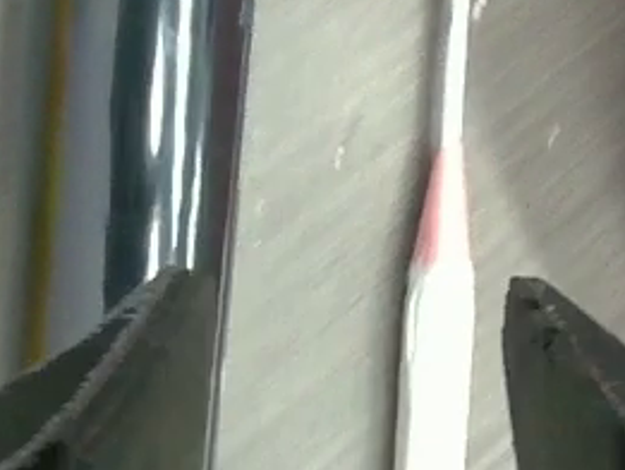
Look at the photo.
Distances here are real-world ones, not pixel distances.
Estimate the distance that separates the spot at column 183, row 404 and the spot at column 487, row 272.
0.270 m

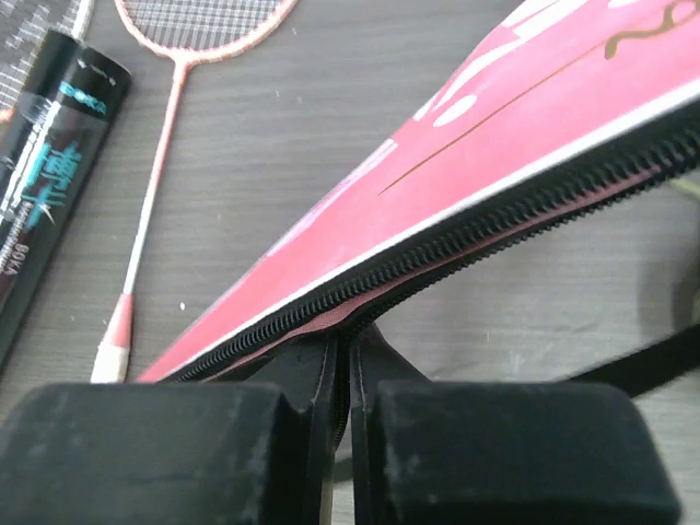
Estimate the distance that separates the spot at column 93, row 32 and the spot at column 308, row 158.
0.261 m

